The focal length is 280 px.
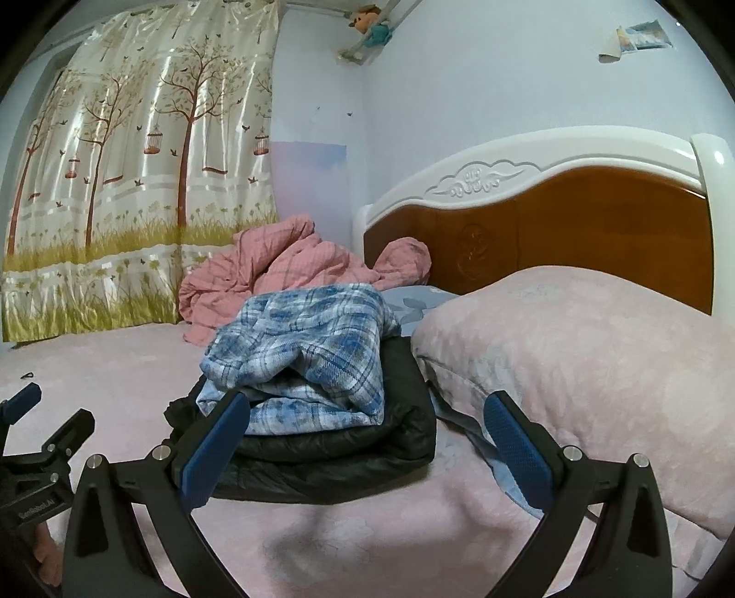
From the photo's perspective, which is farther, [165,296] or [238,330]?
[165,296]

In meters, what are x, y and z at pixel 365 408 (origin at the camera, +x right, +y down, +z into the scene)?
(-0.001, 0.071, 0.199)

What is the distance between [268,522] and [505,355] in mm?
254

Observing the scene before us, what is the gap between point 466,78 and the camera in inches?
25.10

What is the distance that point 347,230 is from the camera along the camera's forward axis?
4.241ft

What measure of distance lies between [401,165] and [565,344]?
3.314 feet

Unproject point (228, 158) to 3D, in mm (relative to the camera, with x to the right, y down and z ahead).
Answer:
(-589, -648, 975)

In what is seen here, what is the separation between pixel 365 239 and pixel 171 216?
0.841 metres

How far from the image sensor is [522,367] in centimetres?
21.0

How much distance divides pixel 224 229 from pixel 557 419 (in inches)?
46.60

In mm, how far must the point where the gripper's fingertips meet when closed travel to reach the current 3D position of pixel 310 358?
82

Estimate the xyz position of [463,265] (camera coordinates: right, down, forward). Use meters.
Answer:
(0.266, -0.124, 0.742)

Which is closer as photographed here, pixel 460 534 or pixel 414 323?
pixel 460 534

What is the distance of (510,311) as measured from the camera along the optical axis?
0.953ft

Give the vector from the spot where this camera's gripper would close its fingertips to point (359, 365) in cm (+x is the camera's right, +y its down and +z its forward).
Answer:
(-0.7, 0.3, 7.5)

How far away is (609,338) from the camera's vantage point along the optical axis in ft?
0.637

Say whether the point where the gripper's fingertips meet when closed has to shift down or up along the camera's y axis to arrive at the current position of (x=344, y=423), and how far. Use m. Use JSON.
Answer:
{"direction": "down", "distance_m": 0.048}

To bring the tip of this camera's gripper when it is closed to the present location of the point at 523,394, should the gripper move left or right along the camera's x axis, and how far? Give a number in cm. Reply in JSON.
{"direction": "right", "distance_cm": 12.6}

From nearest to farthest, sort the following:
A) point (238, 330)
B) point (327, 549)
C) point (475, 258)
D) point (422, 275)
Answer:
point (327, 549), point (238, 330), point (475, 258), point (422, 275)

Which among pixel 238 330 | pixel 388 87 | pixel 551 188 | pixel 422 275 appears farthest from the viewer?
pixel 388 87

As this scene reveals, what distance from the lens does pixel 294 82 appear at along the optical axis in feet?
3.466

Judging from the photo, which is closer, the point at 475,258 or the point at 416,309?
the point at 416,309

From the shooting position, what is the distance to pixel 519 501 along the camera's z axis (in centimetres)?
17.6

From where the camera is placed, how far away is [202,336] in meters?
0.724

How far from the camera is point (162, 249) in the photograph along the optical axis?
0.854 metres

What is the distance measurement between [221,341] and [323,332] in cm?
10.3

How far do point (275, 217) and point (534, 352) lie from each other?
1.133 m
